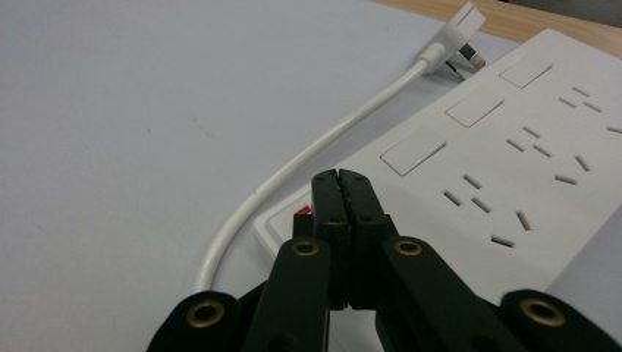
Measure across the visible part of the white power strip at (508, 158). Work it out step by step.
Real span ≈ 9.1 cm
Edge pixels: (460, 86), (572, 256)
Span in pixels = √((572 - 460)² + (256 - 86)²) = 204 px
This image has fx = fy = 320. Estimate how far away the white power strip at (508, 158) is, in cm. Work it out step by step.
Distance = focal length · real span / span in pixels = 320 · 9.1 / 204 = 14.3 cm
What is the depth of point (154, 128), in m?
0.187
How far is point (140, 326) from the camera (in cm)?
12.6
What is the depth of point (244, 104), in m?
0.197
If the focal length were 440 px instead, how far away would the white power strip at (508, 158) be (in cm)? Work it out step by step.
Distance = focal length · real span / span in pixels = 440 · 9.1 / 204 = 19.6 cm
